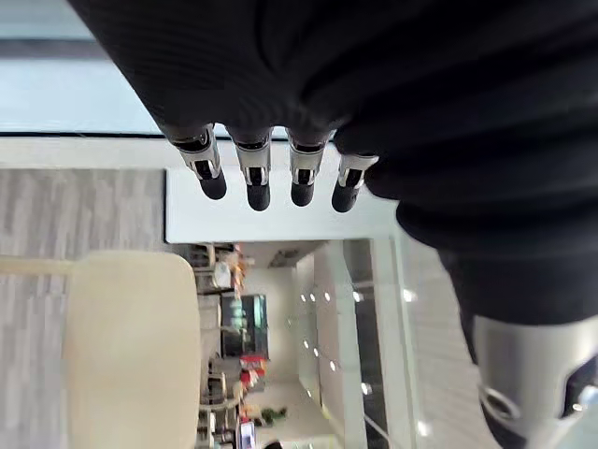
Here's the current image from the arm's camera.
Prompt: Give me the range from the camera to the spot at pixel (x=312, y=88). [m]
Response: 0.07

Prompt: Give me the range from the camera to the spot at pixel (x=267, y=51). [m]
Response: 0.06

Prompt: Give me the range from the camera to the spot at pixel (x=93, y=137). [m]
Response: 0.45

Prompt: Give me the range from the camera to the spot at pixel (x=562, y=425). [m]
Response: 0.10

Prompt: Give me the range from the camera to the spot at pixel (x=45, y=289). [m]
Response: 1.03

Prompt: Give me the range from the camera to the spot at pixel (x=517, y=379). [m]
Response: 0.09

